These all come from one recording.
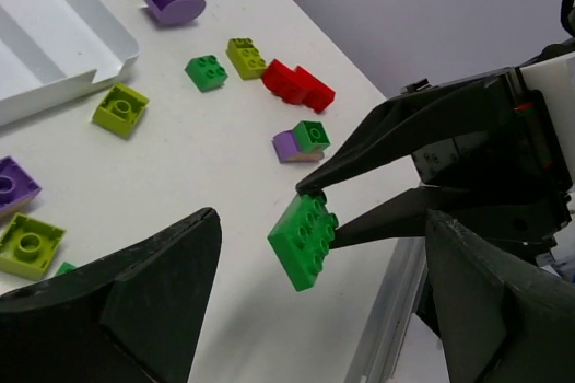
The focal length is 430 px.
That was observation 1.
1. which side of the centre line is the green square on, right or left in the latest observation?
Left
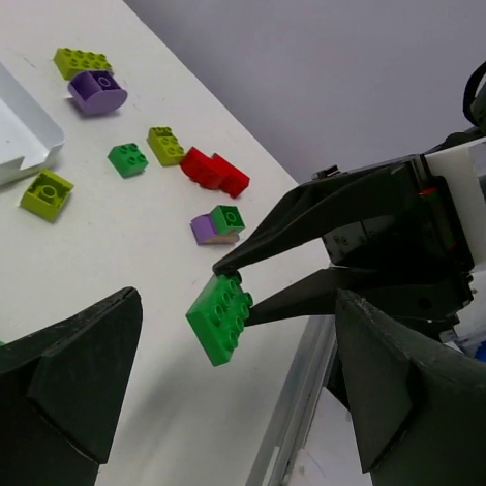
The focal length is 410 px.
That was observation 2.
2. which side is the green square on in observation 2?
Left
